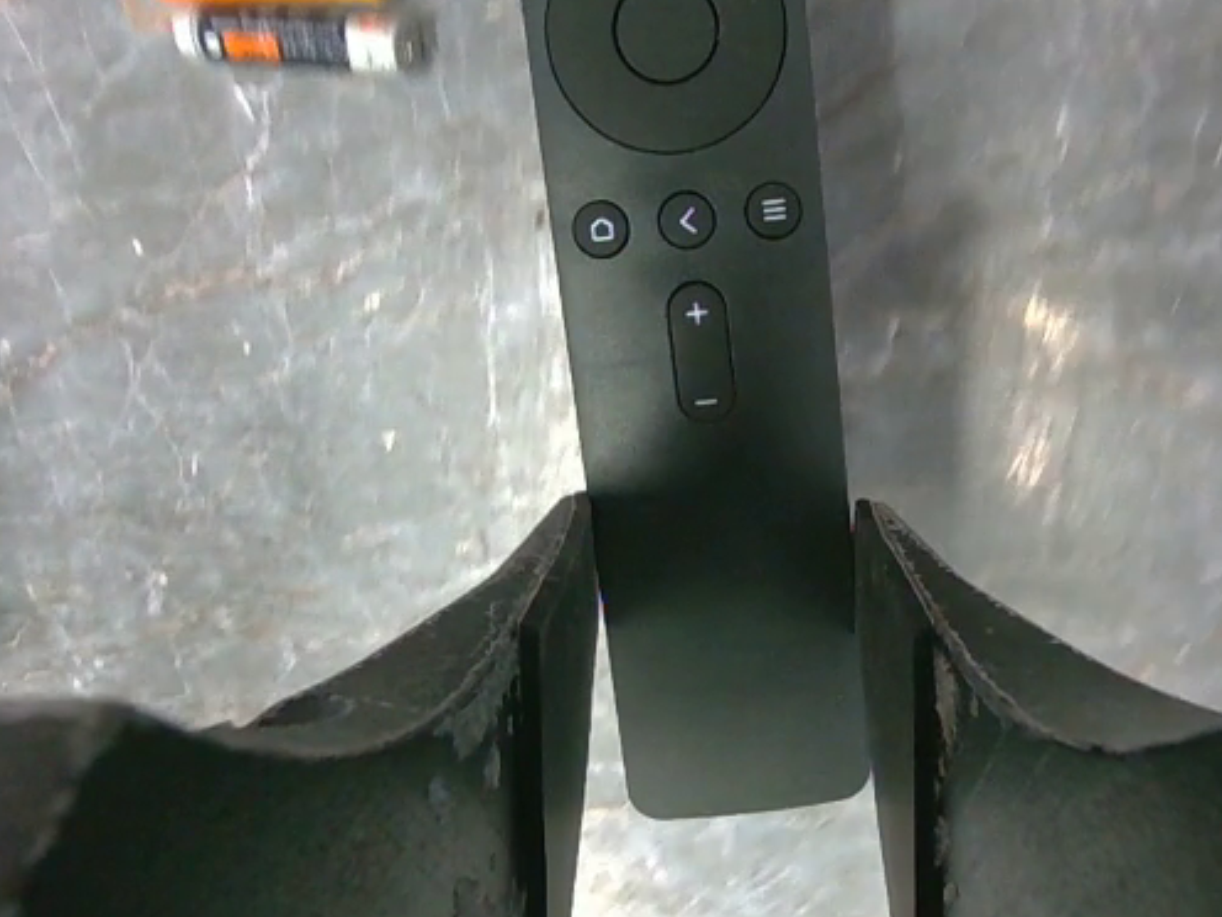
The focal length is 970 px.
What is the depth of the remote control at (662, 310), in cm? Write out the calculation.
True size ~ 3.7 cm
Endpoints: (566, 319), (828, 295)
Size in the image = sqrt((828 - 566)**2 + (319 - 295)**2) = 263 px
Depth = focal length * true size / size in the image = 970 * 3.7 / 263 = 13.6 cm
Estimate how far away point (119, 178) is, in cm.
18.7
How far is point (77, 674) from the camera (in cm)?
21.3
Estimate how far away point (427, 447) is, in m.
0.189
